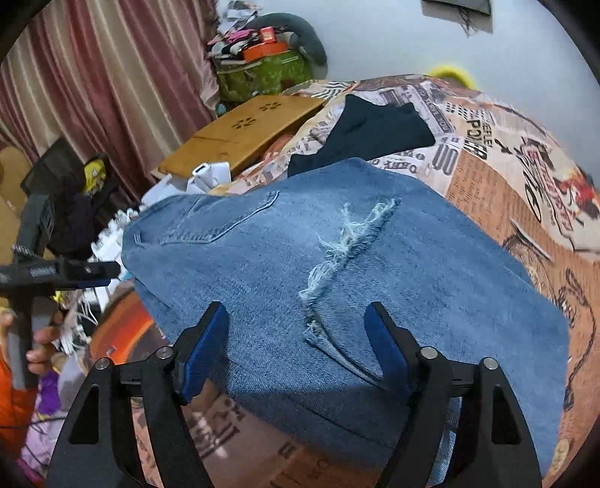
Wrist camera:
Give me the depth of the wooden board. 0.617 m.
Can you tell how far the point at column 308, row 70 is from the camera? 1.315 m.
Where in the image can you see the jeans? column 431, row 262
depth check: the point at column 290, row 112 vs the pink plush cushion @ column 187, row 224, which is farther I can't see the pink plush cushion here.
